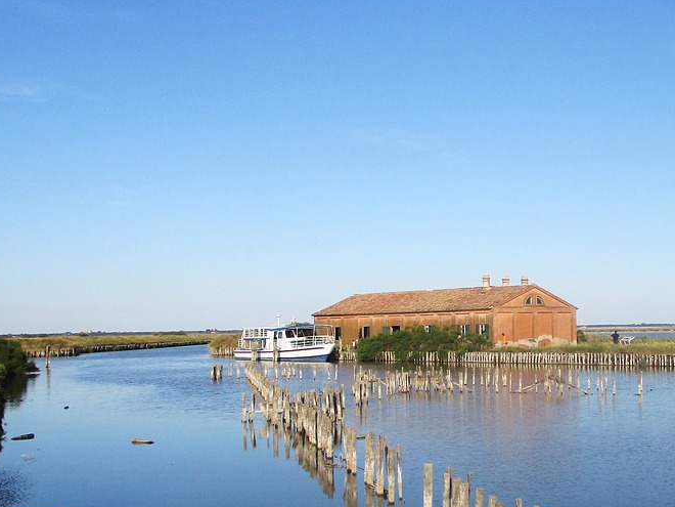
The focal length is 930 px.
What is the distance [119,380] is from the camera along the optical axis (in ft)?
204

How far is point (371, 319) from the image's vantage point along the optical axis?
78316mm

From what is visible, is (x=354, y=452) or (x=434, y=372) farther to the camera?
(x=434, y=372)

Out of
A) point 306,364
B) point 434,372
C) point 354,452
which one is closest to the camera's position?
point 354,452

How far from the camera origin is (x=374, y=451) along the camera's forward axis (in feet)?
65.0

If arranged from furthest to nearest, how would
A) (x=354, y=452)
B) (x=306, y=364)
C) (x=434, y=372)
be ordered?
(x=306, y=364) > (x=434, y=372) > (x=354, y=452)

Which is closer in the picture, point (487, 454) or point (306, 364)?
point (487, 454)

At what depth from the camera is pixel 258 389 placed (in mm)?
42141

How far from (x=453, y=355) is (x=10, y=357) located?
2900 centimetres

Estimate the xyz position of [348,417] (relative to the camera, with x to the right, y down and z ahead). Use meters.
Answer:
(0.42, 6.05, 34.42)

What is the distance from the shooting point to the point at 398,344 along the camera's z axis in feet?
229

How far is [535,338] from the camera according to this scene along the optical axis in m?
67.2

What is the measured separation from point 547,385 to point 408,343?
72.4 ft

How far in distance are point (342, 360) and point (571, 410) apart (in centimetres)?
4160

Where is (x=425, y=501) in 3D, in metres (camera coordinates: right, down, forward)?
(1.53, 4.29, 15.92)

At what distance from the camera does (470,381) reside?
5064cm

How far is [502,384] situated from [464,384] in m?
1.99

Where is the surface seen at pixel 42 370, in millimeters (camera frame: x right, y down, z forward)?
(-23404, 9505, 78505)

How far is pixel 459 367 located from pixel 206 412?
27.8m

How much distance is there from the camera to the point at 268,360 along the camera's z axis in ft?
250

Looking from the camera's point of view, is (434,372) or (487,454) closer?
(487,454)

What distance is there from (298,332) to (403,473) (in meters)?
55.8

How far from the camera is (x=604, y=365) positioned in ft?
187
